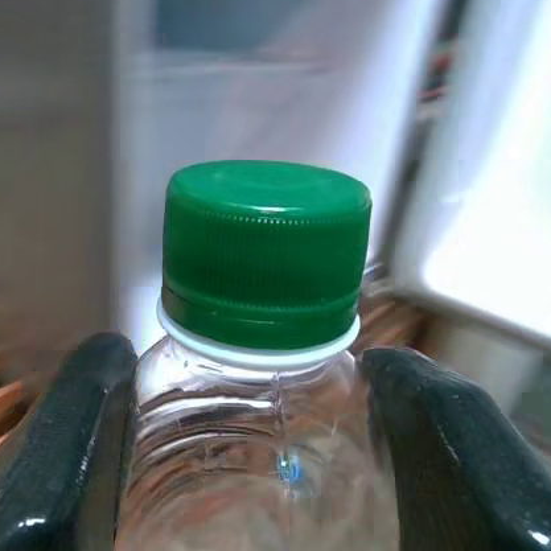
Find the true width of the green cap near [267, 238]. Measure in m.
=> Approximately 0.03 metres.
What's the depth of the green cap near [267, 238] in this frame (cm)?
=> Approximately 7 centimetres.
